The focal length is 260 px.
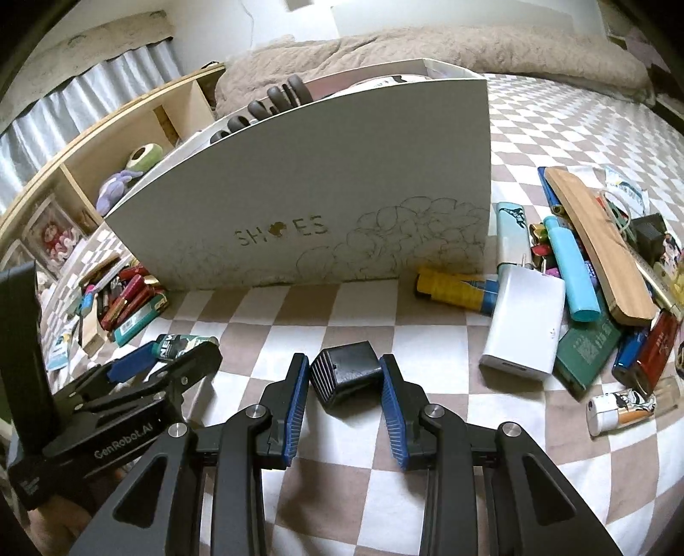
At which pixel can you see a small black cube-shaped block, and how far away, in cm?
(347,373), 10.4 cm

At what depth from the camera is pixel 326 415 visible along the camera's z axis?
0.384 feet

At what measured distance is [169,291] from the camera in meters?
0.239

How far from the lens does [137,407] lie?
8.2 cm

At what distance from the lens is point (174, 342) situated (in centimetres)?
16.8

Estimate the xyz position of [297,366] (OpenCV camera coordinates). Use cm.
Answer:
(-2.0, 3.1, 10.8)

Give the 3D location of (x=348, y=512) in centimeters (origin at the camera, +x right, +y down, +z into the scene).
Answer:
(0.2, 9.3, 8.4)

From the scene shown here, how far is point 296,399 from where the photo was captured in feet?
0.288

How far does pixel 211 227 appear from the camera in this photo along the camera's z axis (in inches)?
6.11

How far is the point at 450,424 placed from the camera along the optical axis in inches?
2.67

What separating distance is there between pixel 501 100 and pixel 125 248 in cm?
79.1

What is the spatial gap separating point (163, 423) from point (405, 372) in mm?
118

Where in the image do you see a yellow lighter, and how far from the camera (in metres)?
(444, 287), 0.138 metres

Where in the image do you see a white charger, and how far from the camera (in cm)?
[523, 331], 9.3 cm

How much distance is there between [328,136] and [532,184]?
0.203 m

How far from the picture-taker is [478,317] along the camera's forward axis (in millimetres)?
129

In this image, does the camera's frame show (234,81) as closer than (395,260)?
No

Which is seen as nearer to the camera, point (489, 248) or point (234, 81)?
point (489, 248)

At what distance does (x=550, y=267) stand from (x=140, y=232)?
30.4 centimetres

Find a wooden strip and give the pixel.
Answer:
[598, 239]

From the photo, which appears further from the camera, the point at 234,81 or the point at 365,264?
the point at 234,81
